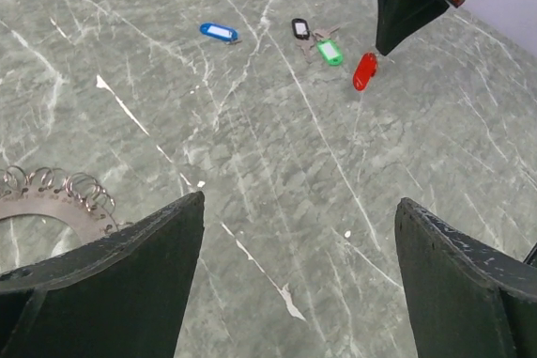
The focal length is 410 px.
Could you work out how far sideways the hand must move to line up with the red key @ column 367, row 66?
2.5 in right.
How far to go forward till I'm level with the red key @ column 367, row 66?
Around 11.5 in.
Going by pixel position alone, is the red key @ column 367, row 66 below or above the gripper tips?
Above.
